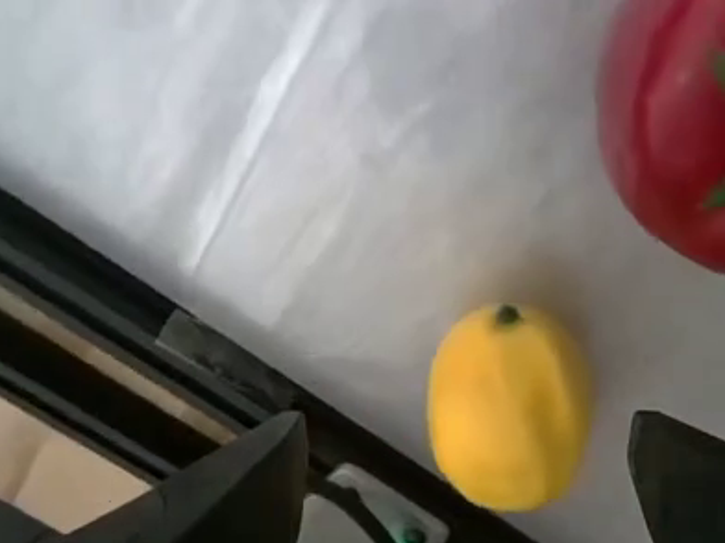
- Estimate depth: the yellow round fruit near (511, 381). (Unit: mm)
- approximately 162 mm
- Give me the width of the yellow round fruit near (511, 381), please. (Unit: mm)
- approximately 47 mm
